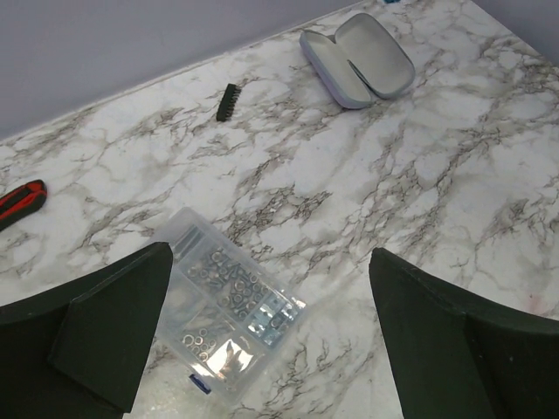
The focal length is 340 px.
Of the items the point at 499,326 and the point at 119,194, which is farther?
the point at 119,194

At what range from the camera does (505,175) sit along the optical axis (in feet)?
1.78

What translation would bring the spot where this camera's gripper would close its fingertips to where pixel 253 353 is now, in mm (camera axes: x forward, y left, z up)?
(254, 27, -147)

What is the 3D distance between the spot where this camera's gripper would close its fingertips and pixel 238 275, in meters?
0.30

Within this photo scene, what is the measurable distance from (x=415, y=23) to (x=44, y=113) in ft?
2.31

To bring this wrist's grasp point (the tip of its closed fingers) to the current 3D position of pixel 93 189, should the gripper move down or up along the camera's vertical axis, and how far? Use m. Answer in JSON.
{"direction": "up", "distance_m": 0.053}

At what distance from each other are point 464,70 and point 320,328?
553mm

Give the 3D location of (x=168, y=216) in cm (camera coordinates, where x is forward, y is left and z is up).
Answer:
(47.4, 15.8, -0.5)

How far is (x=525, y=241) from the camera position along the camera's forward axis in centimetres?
49.4

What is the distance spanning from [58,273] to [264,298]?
0.867ft

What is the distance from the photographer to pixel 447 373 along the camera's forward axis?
7.9 cm

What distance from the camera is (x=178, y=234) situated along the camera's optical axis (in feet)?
1.43

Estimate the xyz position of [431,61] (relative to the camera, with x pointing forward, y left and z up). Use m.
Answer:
(0.644, -0.283, 0.289)

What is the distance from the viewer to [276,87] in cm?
59.1

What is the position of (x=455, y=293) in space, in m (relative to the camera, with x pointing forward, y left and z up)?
(0.093, -0.048, -0.022)

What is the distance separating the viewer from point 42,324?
0.230ft

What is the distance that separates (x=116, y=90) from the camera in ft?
1.85

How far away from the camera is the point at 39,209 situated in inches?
18.39

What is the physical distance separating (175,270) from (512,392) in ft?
1.35

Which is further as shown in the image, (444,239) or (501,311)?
(444,239)

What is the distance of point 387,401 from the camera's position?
0.39 m

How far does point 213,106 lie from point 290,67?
163 millimetres

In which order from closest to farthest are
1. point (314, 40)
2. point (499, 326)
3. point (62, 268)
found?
point (499, 326) < point (62, 268) < point (314, 40)

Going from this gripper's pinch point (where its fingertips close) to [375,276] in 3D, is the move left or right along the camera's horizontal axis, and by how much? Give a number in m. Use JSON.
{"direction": "right", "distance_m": 0.045}

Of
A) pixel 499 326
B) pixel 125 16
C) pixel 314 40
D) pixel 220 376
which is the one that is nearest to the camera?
pixel 499 326

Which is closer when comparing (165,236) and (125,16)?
(165,236)

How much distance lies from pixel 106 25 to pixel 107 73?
0.255 feet
